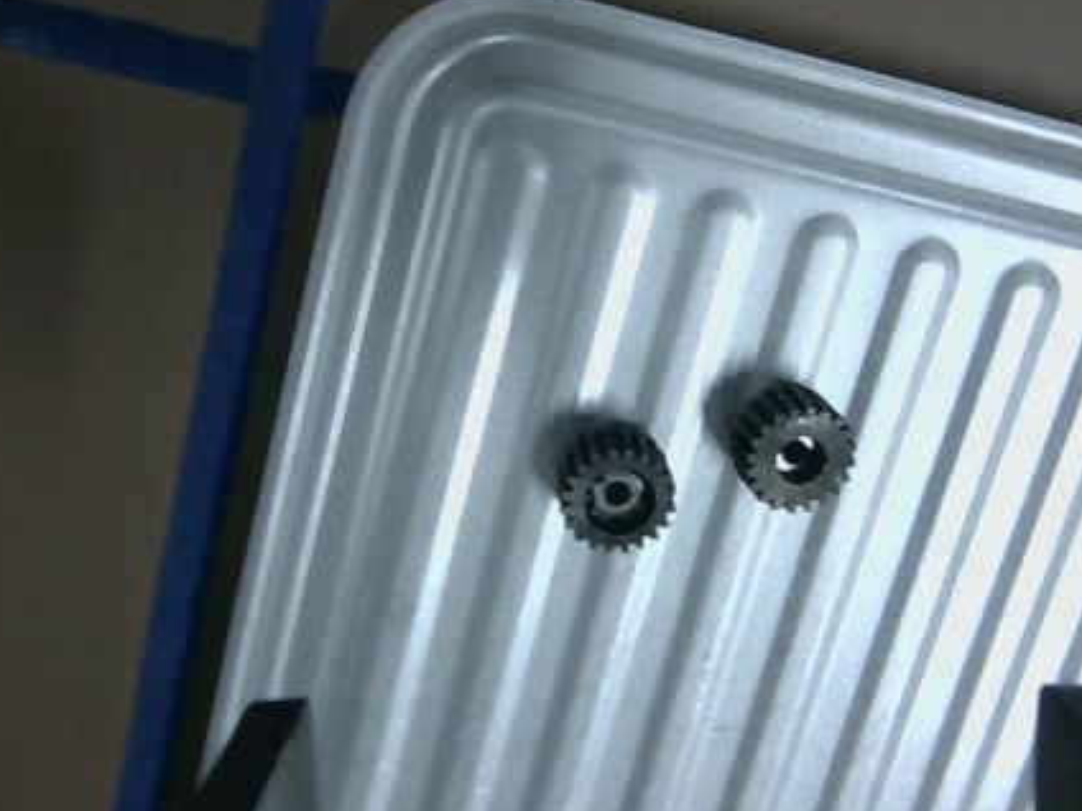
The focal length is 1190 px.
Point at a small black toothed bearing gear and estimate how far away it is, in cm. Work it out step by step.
Pixel: (792, 445)
Edges: (745, 402), (836, 492)
Apparent size = √((836 − 745)² + (492 − 402)²) = 128 px
Real size ≈ 2.4 cm
Distance from the camera = focal length × real size / apparent size = 1190 × 2.4 / 128 = 22.3 cm
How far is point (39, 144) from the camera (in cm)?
21.7
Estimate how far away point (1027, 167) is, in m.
0.226
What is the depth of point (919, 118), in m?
0.222
